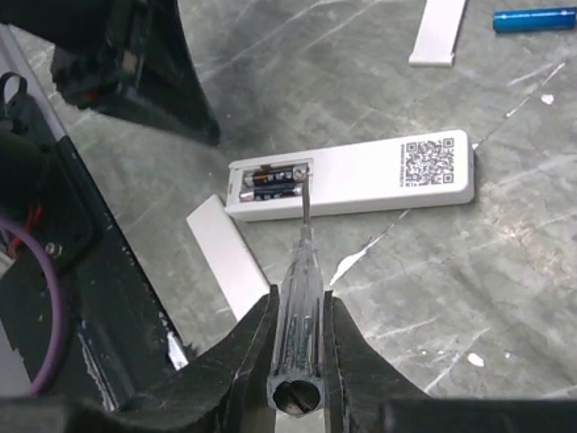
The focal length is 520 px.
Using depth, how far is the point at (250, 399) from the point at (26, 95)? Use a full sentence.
A string stretched from the point at (250, 399) to the point at (26, 95) would measure 19.7 inches.

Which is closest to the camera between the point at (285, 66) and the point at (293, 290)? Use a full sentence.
Between the point at (285, 66) and the point at (293, 290), the one more in the foreground is the point at (293, 290).

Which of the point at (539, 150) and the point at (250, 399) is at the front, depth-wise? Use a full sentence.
The nearer to the camera, of the point at (539, 150) and the point at (250, 399), is the point at (250, 399).

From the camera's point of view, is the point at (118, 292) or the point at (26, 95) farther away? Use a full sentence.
Between the point at (118, 292) and the point at (26, 95), the one that lies farther from the camera is the point at (26, 95).

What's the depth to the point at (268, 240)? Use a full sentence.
The distance between the lens and the point at (268, 240) is 12.9 inches.

